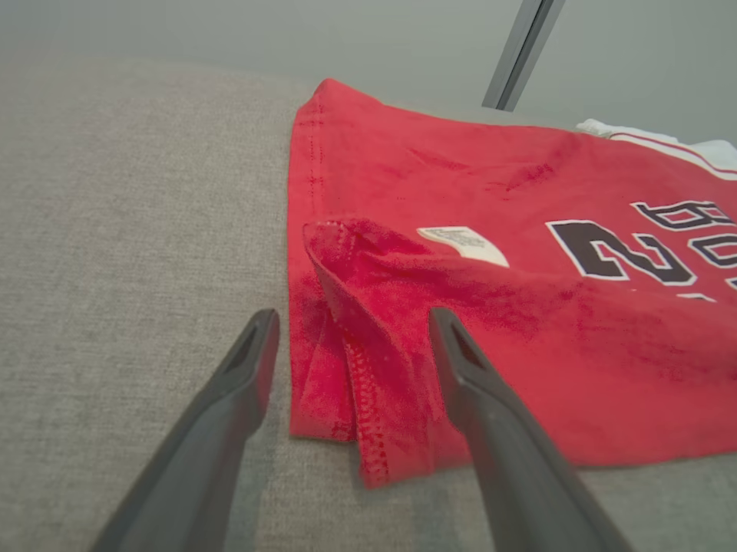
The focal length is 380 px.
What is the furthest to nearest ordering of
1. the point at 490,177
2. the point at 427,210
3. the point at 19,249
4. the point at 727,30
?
the point at 727,30
the point at 490,177
the point at 427,210
the point at 19,249

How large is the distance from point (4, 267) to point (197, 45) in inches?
22.76

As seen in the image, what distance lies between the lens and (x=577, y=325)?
14.6cm

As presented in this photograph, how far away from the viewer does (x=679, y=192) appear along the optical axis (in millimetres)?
258

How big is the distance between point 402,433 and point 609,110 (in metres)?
0.82

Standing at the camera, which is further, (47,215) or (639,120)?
(639,120)

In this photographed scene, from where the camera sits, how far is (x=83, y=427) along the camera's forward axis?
0.10m

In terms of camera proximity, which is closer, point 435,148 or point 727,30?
point 435,148

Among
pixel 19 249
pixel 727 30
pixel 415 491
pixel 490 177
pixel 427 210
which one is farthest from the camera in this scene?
pixel 727 30

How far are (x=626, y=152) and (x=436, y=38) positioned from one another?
43.2 centimetres

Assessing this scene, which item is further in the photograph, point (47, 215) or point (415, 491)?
point (47, 215)

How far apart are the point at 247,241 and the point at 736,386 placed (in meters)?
0.22

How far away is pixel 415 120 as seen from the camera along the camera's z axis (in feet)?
0.84

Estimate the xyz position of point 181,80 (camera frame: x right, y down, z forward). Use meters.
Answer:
(-0.143, -0.150, 0.287)

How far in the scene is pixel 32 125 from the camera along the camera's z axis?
0.681 feet

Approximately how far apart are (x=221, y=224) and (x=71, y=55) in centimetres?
27.5

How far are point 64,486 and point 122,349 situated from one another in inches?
1.69

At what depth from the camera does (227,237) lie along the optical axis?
16.5cm

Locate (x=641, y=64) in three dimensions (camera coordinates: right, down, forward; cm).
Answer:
(47.3, -36.7, 64.6)

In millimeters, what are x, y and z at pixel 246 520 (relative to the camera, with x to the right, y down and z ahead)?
(-34, 68, 99)

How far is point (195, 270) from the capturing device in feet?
0.49

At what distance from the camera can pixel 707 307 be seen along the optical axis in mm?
157

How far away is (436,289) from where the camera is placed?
5.35 inches
